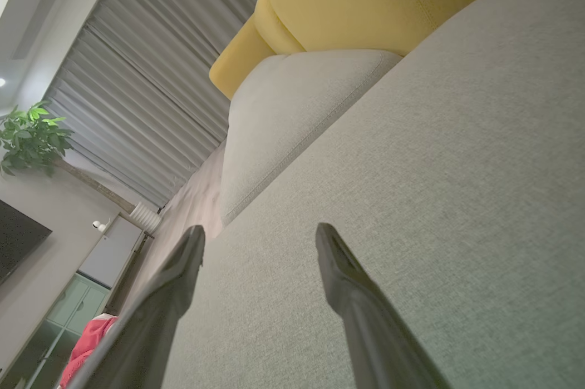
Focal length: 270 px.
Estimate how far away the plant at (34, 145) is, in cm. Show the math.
True span: about 66.9 cm
Edges: (26, 111), (41, 172)
Apparent span = sqrt((41 - 26)^2 + (172 - 111)^2) = 63 px
Distance = focal length * true span / apparent span = 270 * 66.9 / 63 = 286.7 cm
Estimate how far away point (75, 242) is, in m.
2.858
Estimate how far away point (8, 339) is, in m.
1.914
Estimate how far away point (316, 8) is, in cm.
79.8
